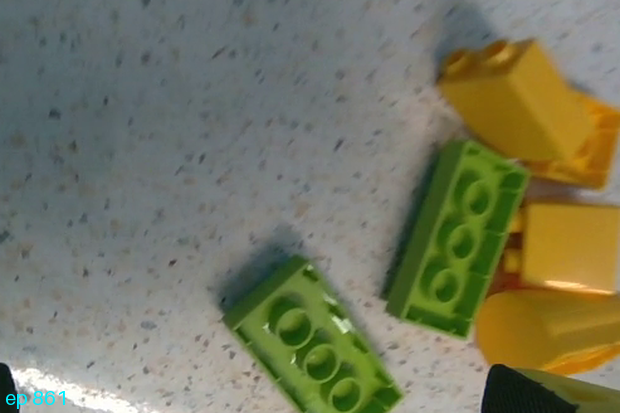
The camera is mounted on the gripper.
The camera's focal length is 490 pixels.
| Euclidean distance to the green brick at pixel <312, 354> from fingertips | 6.9 cm |
